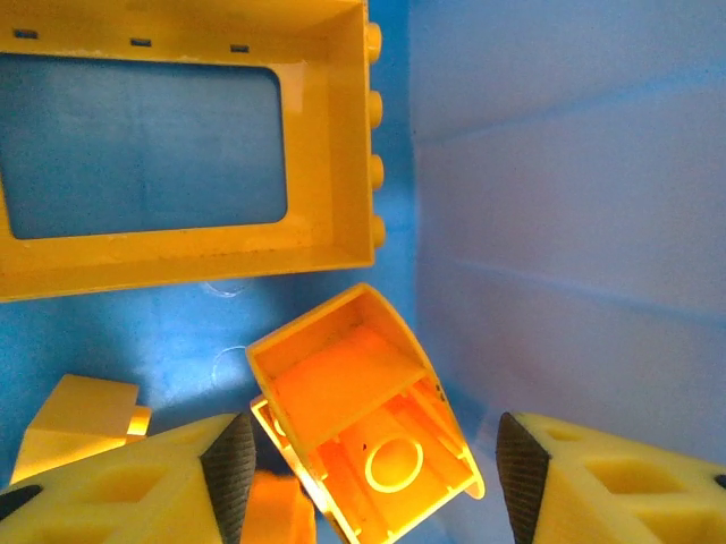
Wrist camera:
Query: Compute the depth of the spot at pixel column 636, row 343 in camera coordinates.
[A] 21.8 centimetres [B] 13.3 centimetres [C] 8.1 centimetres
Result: [C] 8.1 centimetres
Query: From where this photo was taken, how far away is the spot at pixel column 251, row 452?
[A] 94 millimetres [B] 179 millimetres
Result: [A] 94 millimetres
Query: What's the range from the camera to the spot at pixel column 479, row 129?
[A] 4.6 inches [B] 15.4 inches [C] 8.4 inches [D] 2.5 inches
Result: [A] 4.6 inches
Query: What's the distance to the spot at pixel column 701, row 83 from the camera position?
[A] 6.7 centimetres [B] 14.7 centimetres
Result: [A] 6.7 centimetres
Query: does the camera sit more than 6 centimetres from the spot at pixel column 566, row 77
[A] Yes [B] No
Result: [A] Yes
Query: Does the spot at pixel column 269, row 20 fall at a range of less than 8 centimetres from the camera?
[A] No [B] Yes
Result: [A] No
